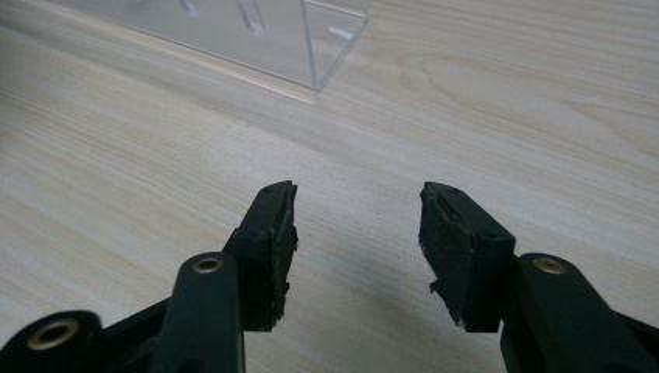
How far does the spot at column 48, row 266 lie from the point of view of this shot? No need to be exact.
14 centimeters
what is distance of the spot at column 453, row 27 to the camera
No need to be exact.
19 centimeters
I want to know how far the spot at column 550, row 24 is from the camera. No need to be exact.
19 centimeters
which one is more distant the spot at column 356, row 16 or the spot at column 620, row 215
the spot at column 356, row 16
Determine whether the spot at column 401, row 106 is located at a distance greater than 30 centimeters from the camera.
no
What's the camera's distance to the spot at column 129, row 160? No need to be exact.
17 centimeters
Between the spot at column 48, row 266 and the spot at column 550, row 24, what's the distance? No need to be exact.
28 centimeters
